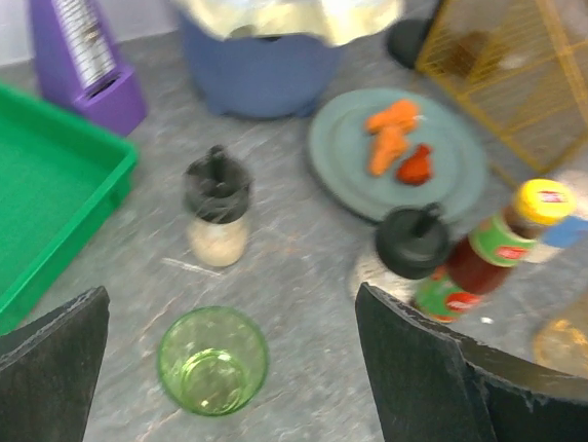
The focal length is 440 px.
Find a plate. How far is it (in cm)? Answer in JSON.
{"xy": [366, 193], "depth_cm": 51.7}
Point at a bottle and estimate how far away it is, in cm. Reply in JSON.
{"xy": [490, 251], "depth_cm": 34.1}
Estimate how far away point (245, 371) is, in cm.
38.2
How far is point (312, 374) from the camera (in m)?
0.418
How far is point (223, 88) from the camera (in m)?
0.514
